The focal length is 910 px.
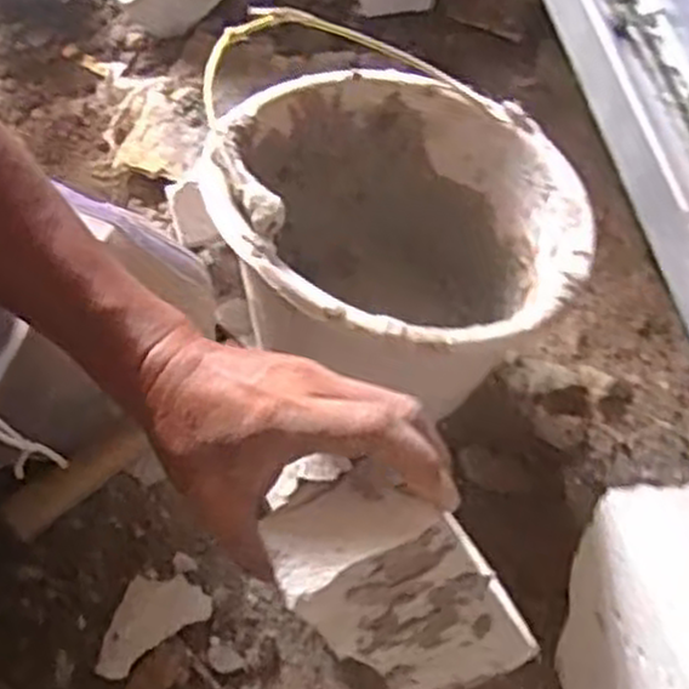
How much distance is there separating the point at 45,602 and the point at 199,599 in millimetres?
116

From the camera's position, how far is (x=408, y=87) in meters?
0.711

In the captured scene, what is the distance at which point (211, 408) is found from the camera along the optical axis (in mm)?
398

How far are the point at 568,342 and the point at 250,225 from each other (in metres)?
0.338

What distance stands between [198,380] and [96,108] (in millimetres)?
586

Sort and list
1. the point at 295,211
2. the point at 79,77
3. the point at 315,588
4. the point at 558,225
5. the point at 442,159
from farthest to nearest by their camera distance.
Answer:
the point at 79,77
the point at 295,211
the point at 442,159
the point at 558,225
the point at 315,588

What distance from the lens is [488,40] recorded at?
92.5 cm

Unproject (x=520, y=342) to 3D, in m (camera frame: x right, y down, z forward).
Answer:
(0.151, -0.002, 0.796)

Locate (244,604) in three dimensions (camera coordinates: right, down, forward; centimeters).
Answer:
(-7.7, 19.6, 69.7)

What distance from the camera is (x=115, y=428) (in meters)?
0.687

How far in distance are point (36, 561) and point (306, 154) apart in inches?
15.65

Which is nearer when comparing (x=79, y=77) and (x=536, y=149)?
(x=536, y=149)

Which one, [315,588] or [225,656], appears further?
[225,656]

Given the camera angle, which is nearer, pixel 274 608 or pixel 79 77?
pixel 274 608

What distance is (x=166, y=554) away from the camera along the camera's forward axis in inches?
27.82

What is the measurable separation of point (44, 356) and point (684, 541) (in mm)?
448

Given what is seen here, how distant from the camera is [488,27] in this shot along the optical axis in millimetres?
919

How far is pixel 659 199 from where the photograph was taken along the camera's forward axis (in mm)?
464

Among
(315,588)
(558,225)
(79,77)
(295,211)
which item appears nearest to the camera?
(315,588)

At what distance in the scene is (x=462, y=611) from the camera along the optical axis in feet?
1.446

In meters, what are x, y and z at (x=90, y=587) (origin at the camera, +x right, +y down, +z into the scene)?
(-0.193, 0.184, 0.688)

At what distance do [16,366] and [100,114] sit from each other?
1.123ft

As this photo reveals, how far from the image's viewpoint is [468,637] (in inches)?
17.72
